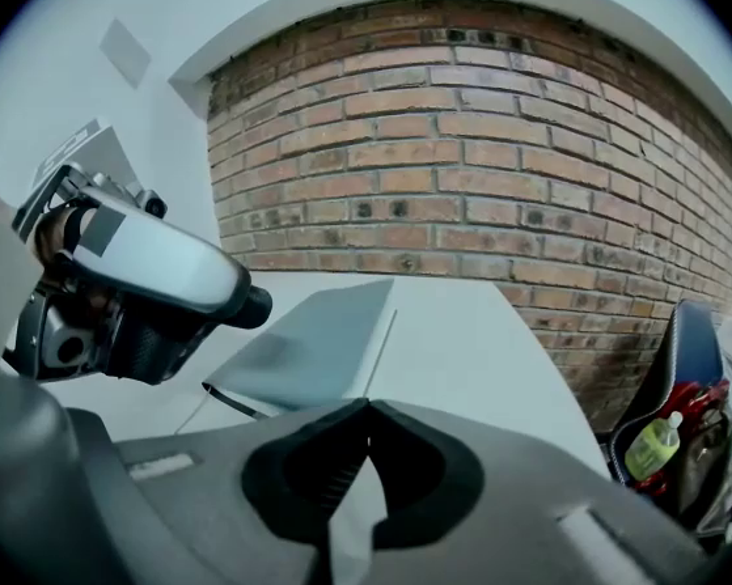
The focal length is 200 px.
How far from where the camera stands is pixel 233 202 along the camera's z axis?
51.1 centimetres

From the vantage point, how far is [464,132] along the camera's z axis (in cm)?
31.4

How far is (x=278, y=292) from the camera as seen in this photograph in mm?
397

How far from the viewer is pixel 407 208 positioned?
1.320ft

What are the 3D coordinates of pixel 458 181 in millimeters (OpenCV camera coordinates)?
(187, -227, 354)

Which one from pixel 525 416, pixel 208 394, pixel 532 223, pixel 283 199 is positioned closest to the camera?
pixel 525 416

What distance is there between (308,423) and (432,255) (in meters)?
0.415

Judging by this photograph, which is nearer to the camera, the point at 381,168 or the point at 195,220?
the point at 381,168

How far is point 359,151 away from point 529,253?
42.9 centimetres

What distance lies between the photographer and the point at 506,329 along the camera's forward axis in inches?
9.47

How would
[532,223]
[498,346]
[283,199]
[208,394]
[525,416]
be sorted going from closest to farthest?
[525,416], [208,394], [498,346], [532,223], [283,199]

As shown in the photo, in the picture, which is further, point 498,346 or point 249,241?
point 249,241

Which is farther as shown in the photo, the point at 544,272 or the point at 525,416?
the point at 544,272

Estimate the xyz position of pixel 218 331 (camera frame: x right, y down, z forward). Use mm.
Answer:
(-226, 58, 258)

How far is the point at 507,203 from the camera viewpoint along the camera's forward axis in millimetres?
340

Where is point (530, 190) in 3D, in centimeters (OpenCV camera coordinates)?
(33.6, -21.3, 31.4)

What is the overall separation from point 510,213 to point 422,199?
187 millimetres

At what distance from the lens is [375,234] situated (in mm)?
443

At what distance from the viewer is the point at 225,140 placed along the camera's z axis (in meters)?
0.444

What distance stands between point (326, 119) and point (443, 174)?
29.0 centimetres

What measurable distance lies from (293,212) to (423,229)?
32.0 centimetres

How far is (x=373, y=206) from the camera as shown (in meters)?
0.419

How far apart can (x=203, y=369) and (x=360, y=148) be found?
1.577ft
